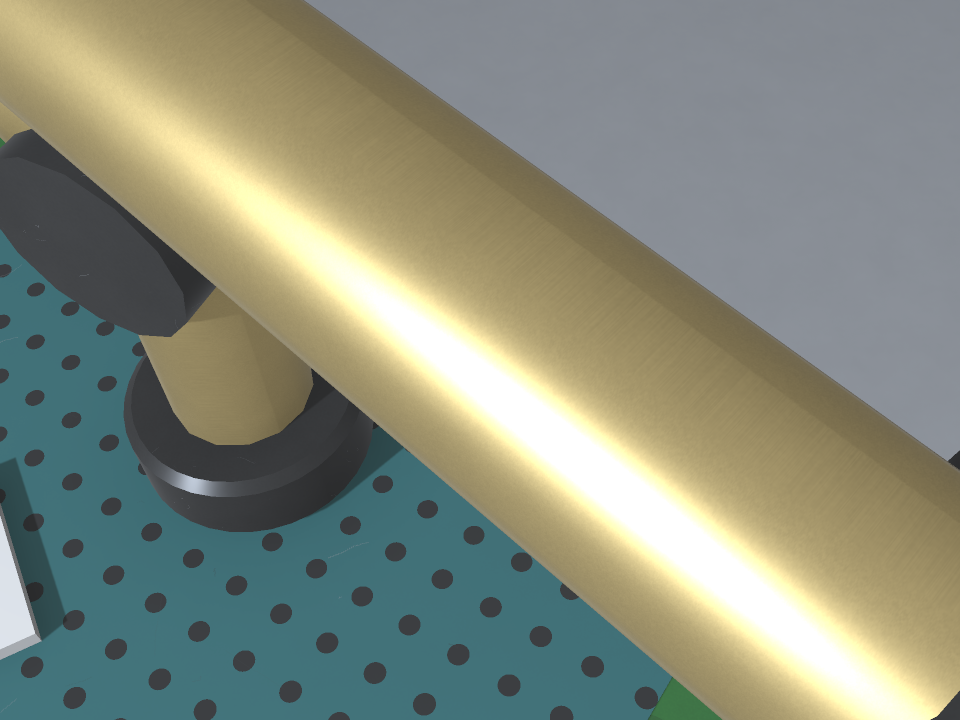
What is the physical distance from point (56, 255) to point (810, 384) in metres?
0.25

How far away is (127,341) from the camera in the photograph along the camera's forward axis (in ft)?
1.71

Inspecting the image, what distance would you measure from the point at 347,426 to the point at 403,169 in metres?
0.26

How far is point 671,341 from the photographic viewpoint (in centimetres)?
18.4

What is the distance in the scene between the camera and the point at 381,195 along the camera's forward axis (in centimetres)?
19.7

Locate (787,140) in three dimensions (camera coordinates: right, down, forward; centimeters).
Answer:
(39.9, -28.5, 156.5)

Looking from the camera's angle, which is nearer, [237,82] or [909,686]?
[909,686]

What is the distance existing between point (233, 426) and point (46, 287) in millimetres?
160

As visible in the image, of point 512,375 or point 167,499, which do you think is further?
point 167,499

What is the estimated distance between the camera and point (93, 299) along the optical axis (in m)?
0.37

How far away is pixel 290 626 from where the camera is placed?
17.28 inches

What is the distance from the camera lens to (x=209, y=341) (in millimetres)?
393

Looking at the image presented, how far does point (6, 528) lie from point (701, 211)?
1.16 metres

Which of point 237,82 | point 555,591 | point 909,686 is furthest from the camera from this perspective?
point 555,591

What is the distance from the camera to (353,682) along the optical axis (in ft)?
1.40

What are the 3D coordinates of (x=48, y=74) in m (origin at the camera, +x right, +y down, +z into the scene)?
(-0.080, -0.053, 0.224)

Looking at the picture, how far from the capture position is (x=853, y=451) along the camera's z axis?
0.18 meters

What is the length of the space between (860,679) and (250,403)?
295 millimetres

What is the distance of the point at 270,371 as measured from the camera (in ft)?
1.38

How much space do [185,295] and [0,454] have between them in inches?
7.73

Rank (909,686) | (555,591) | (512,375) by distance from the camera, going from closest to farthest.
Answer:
1. (909,686)
2. (512,375)
3. (555,591)

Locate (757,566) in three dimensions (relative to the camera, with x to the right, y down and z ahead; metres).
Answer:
(0.039, 0.029, 0.171)

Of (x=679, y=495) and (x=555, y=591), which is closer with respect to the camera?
(x=679, y=495)
